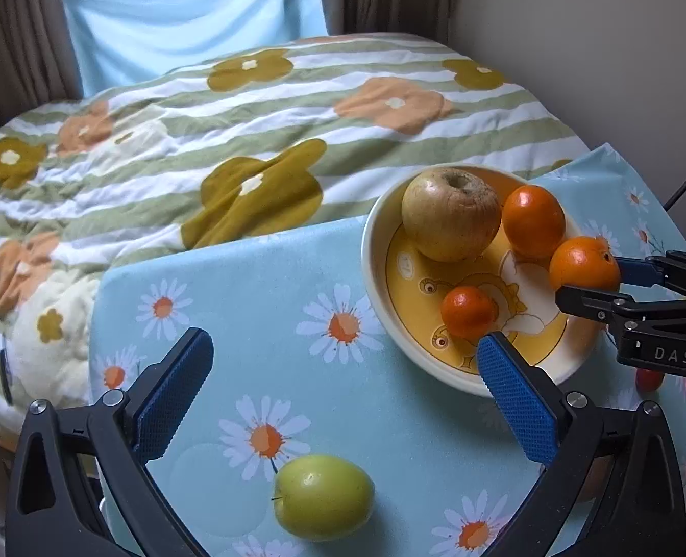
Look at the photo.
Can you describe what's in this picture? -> Robot grippers reach over a blue daisy-patterned tablecloth with a green fruit and a bowl of orange fruits and an apple, beside a bed with a striped floral cover.
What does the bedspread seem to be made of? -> Soft woven fabric.
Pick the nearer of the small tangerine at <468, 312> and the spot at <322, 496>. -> spot at <322, 496>
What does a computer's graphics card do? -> It produces the images that are shown on the screen.
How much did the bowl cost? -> Can't tell from the photo.
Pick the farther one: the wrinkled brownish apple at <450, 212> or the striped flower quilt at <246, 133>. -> striped flower quilt
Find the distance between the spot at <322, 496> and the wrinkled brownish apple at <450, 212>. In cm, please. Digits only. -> 18
